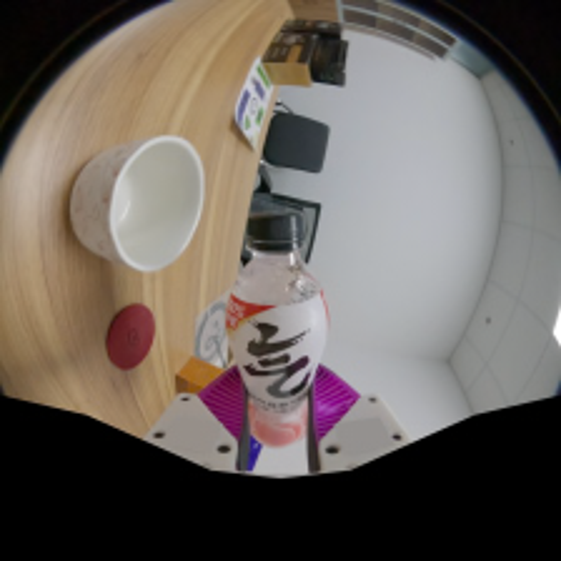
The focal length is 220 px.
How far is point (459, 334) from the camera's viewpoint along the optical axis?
61.35 inches

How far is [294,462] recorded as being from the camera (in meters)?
0.738

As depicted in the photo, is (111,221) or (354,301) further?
(354,301)

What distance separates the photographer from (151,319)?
250mm

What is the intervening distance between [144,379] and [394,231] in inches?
64.98

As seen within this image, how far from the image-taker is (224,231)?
0.418 meters

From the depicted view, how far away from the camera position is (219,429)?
2.77 inches

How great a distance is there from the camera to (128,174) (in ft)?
0.456

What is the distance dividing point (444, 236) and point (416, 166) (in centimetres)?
59.3

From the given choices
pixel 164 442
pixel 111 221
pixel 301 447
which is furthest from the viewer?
pixel 301 447

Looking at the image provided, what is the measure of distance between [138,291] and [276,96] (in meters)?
0.549

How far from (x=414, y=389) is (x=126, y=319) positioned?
181.2cm

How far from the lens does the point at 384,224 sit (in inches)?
56.34

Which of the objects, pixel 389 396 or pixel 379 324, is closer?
pixel 389 396

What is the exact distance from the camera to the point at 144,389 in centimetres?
24.7

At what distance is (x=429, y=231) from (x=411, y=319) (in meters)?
0.742

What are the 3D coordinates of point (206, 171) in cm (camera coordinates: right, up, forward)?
(-11.2, 16.3, 28.7)

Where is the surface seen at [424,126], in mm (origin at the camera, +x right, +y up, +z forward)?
(1155, 1233, 1105)

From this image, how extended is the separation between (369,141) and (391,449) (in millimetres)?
1724

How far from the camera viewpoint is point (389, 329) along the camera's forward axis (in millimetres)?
1655

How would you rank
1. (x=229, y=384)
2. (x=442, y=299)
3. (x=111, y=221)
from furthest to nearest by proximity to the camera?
(x=442, y=299)
(x=229, y=384)
(x=111, y=221)

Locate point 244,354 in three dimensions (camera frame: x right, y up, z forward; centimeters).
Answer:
(-1.6, -3.3, 9.3)

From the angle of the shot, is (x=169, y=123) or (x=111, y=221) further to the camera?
(x=169, y=123)
